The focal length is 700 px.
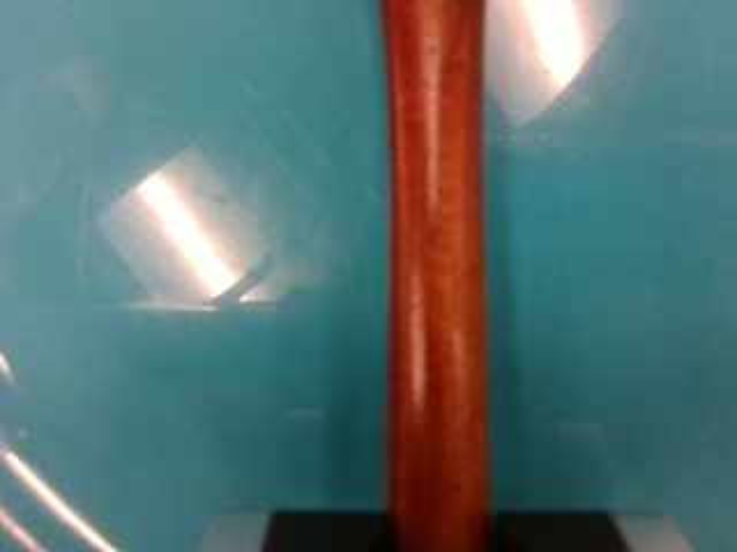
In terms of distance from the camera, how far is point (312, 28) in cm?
7.5

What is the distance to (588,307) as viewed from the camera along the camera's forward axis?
0.256 feet

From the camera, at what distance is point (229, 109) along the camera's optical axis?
77 millimetres

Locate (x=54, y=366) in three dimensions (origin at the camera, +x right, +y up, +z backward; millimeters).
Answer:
(-37, -10, -81)

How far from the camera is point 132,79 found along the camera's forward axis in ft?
0.25

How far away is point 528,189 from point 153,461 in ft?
0.17

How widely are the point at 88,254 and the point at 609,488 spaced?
0.210ft

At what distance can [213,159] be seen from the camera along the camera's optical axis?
0.08 metres

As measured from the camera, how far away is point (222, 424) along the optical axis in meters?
0.08

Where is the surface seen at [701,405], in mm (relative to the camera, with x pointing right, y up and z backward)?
(35, -14, -78)

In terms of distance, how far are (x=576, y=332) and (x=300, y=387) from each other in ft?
0.10

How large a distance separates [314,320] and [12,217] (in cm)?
3.6

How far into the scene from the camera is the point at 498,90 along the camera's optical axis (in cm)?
7.7

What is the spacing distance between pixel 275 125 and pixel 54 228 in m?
0.03

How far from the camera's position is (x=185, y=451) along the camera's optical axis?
0.08 metres

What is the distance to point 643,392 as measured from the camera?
78 millimetres

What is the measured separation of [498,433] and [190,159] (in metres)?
0.05

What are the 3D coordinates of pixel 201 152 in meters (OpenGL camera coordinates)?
(-0.020, 0.013, -0.078)
